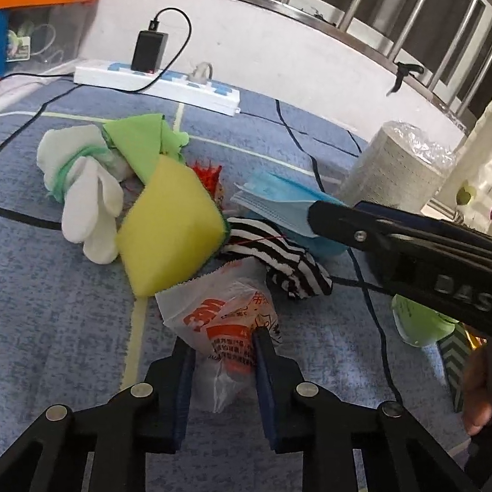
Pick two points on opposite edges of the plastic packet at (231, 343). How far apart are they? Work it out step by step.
Actual size: about 4.9 cm
Edges: (207, 274), (247, 387)
Size in pixels = sqrt((247 - 207)^2 + (387 - 274)^2) = 120 px
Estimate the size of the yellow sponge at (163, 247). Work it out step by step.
Actual size: about 6.5 cm
Edges: (136, 296), (200, 183)
Size in pixels = sqrt((200 - 136)^2 + (296 - 183)^2) = 130 px
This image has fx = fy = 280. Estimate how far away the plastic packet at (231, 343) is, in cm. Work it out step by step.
Depth = focal length * actual size / size in pixels = 280 * 4.9 / 120 = 11.4 cm
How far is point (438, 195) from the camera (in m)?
0.66
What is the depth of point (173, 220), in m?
0.12
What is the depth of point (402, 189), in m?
0.22
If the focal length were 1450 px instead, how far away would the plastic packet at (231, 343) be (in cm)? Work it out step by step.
Depth = focal length * actual size / size in pixels = 1450 * 4.9 / 120 = 59.2 cm
